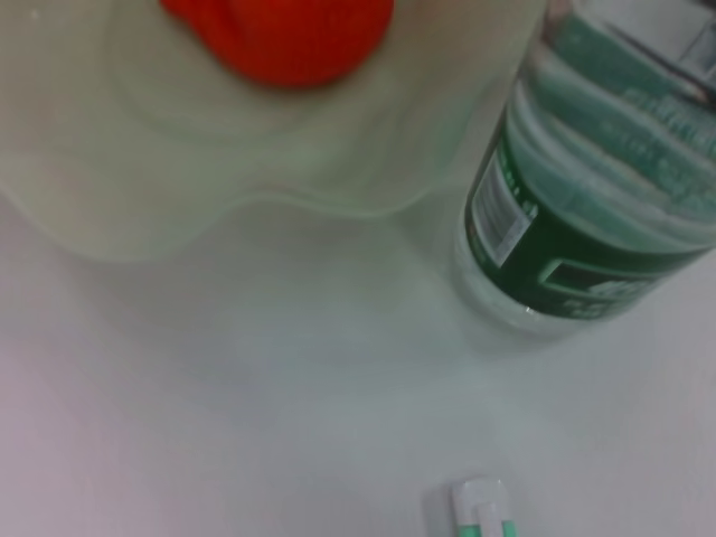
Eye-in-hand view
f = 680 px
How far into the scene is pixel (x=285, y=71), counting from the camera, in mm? 236 mm.
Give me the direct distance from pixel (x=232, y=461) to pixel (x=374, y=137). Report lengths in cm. 12.1 cm.
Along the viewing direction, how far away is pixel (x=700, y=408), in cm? 21.4 cm.
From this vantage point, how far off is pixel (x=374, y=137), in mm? 246 mm.
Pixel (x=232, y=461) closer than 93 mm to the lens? No.
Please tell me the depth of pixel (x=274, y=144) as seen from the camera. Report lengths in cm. 24.5 cm.
